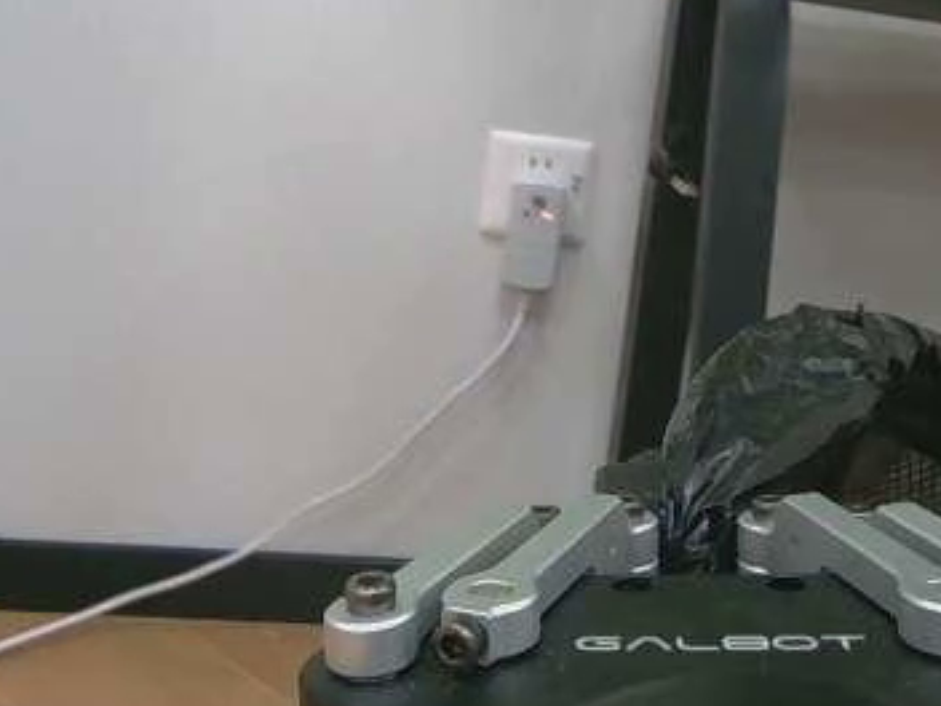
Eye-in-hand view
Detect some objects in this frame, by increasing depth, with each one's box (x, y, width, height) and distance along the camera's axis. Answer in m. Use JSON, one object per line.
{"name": "white power plug", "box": [503, 182, 64, 109], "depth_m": 0.836}
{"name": "white wall outlet", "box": [479, 131, 114, 112], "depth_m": 0.855}

